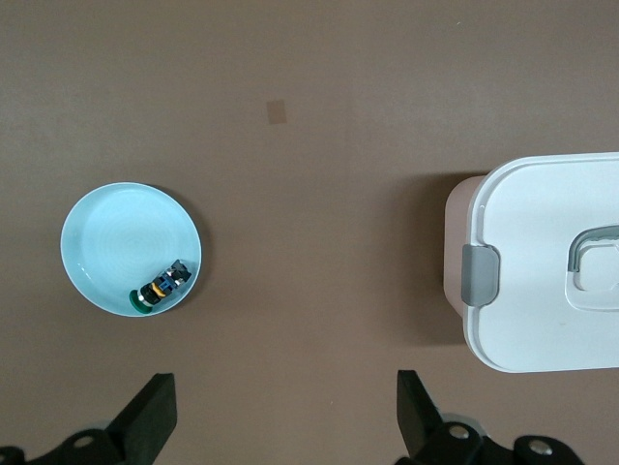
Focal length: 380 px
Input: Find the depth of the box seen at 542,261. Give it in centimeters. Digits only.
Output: 38.6
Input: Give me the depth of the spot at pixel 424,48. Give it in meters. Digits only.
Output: 0.489
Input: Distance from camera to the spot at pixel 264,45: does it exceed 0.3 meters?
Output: yes
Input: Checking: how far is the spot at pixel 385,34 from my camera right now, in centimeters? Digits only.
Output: 48.4
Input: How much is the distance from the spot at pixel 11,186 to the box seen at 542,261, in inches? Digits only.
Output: 25.9
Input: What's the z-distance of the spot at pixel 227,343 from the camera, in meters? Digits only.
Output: 0.549
